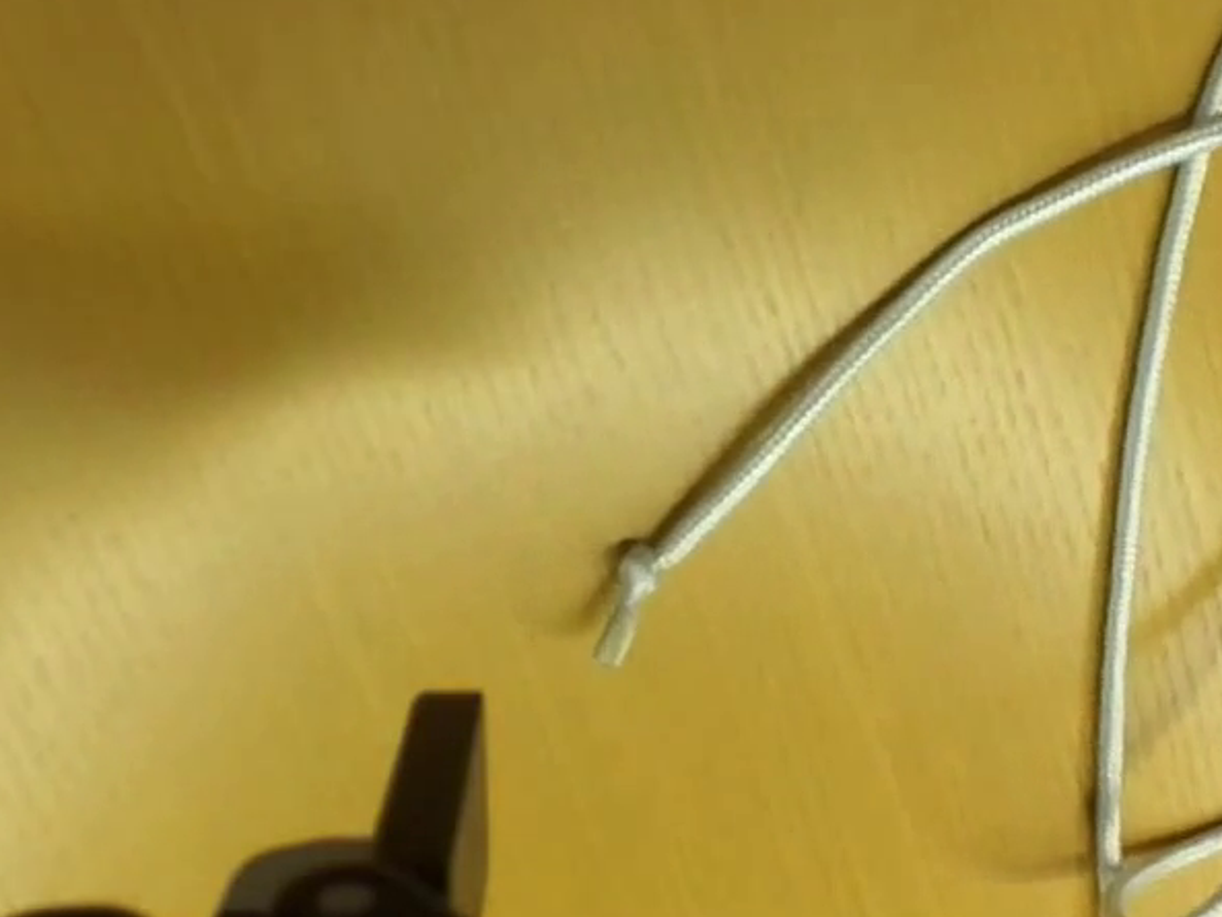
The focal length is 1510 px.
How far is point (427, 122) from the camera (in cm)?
31.6
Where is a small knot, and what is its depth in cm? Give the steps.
Location: (635, 573)
Opposite edges: (614, 666), (644, 542)
Size in the image = sqrt((644 - 614)**2 + (666 - 542)**2) = 128 px
Real size ~ 2.9 cm
Depth = focal length * real size / size in the image = 1510 * 2.9 / 128 = 34.2 cm
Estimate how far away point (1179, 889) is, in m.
0.418
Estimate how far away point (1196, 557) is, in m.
0.394
